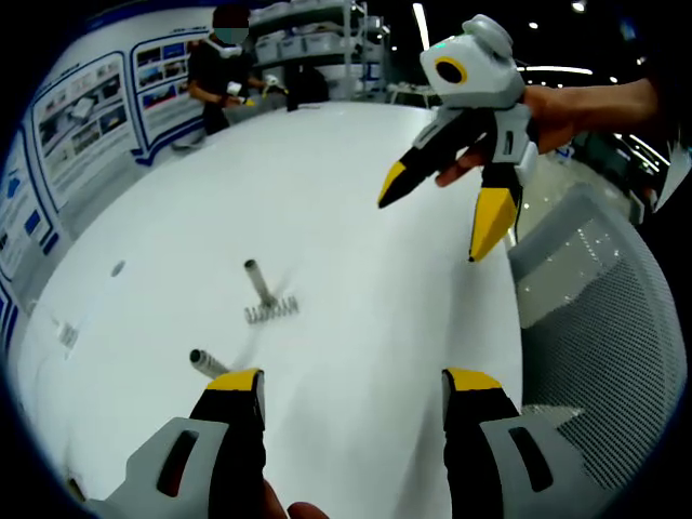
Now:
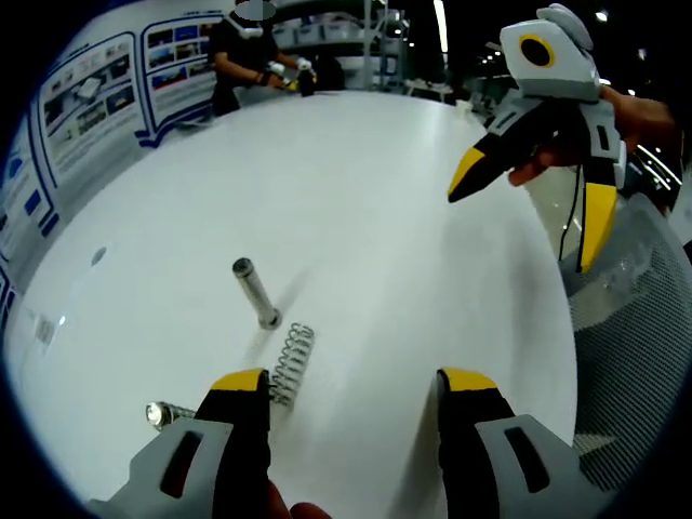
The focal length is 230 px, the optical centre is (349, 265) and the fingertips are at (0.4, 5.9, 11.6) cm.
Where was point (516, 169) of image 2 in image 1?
[440, 173]
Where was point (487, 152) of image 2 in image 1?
[408, 165]
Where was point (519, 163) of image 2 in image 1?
[443, 168]
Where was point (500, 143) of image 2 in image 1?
[421, 154]
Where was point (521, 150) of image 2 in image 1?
[444, 157]
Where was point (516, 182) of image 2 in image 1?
[441, 184]
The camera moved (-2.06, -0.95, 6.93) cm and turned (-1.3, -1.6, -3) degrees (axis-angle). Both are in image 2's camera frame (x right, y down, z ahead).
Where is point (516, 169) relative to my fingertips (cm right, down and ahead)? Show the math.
Match in image 1: (440, 173)
Lens distortion: too large to triangulate
Depth by eye ≈ 14.6 cm
Right of the camera ≈ 14.3 cm
Down from the camera ≈ -8.2 cm
From the fingertips = (right, down, depth) - fingertips = (14.3, -8.2, 14.6) - (0.4, 5.9, 11.6) = (13.9, -14.1, 3.0) cm
Between the fingers? no
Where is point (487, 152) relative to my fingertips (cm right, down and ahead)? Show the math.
Match in image 1: (408, 165)
Lens distortion: too large to triangulate
Depth by eye ≈ 13.4 cm
Right of the camera ≈ 10.2 cm
Down from the camera ≈ -8.3 cm
From the fingertips = (right, down, depth) - fingertips = (10.2, -8.3, 13.4) - (0.4, 5.9, 11.6) = (9.8, -14.2, 1.8) cm
Between the fingers? no
